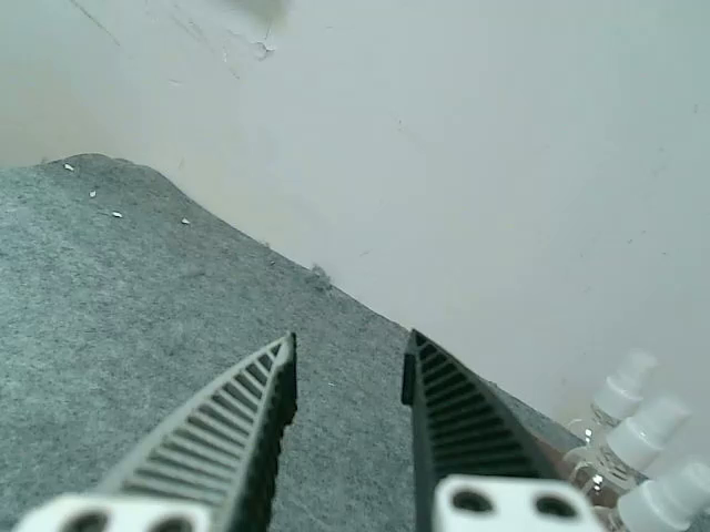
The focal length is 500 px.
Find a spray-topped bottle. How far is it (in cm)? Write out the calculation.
Position in the image: (617, 399)
Edges: (565, 462), (652, 356)
Apparent size = sqrt((652 - 565)**2 + (462 - 356)**2) = 137 px
Real size ~ 8.1 cm
Depth = focal length * real size / apparent size = 500 * 8.1 / 137 = 29.6 cm
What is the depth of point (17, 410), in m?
0.276
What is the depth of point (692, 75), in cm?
37.5
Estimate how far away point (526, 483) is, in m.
0.079
